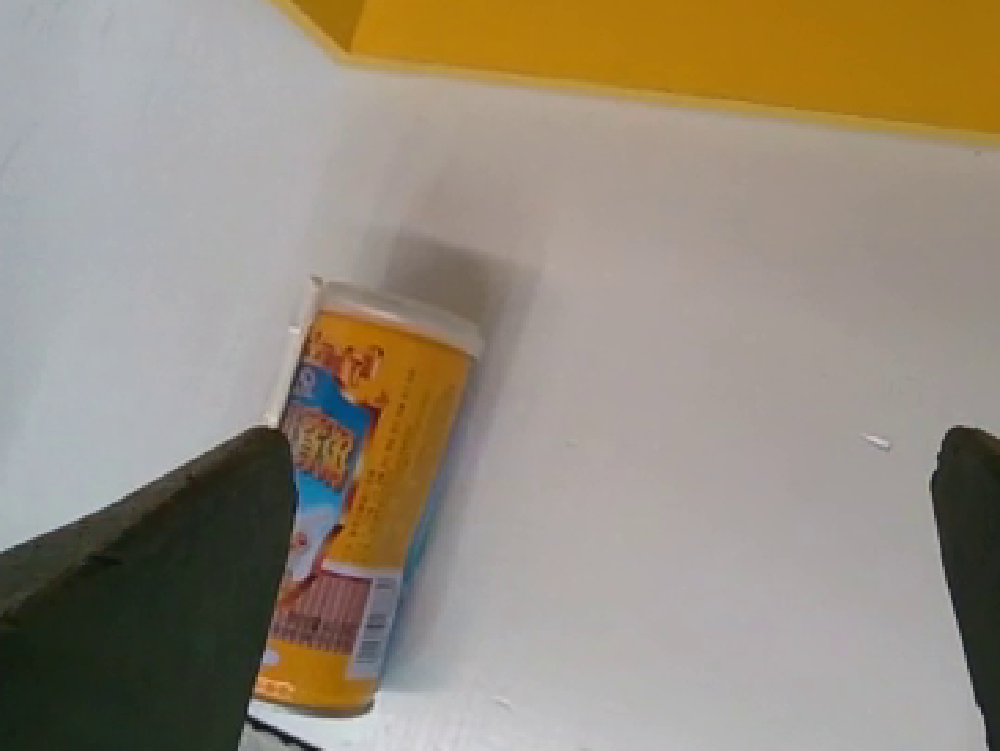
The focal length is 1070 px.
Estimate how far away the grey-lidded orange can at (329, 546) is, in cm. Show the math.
Actual size: about 14.1 cm
Edges: (282, 702), (404, 301)
Apparent size = sqrt((404 - 282)^2 + (702 - 301)^2) = 419 px
Distance from the camera = focal length * actual size / apparent size = 1070 * 14.1 / 419 = 36.0 cm
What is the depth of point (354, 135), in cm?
46.7
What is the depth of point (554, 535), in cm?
40.6
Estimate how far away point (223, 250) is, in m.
0.471
